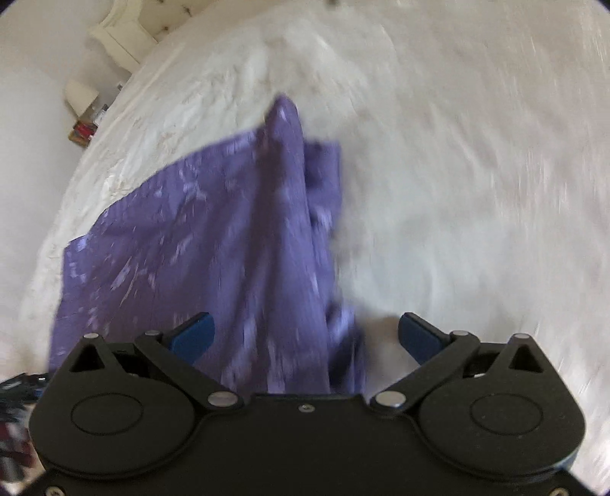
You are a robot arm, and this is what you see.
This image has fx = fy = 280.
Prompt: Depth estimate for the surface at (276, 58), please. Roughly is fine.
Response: approximately 35 cm

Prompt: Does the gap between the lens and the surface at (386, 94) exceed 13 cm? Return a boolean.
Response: true

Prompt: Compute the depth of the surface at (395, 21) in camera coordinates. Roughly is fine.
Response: approximately 26 cm

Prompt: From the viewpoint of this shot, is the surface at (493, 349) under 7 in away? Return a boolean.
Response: true

